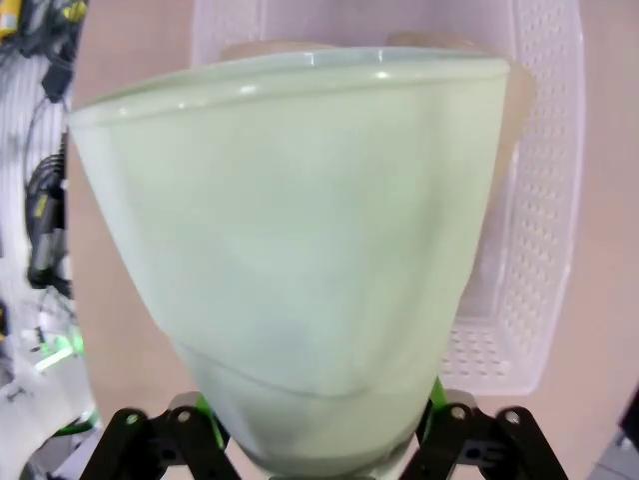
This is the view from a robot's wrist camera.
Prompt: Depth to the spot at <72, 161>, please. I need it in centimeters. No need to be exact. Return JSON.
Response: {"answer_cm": 29}

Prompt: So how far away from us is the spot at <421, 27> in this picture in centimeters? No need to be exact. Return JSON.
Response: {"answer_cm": 21}

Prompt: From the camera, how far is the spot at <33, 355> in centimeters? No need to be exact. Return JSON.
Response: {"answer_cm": 50}

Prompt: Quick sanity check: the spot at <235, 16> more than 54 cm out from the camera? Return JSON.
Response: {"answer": false}

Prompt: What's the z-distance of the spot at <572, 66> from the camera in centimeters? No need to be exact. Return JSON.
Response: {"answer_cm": 13}

